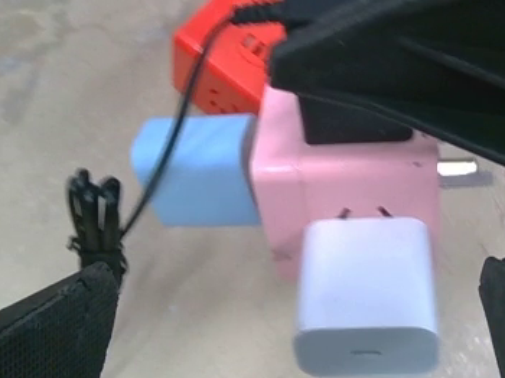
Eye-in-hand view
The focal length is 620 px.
Is there more horizontal room between the white charger and the right edge of the photo than between it and the left edge?
no
Suppose the camera faces due south. Is the blue adapter on the east or west side of the white charger?
east
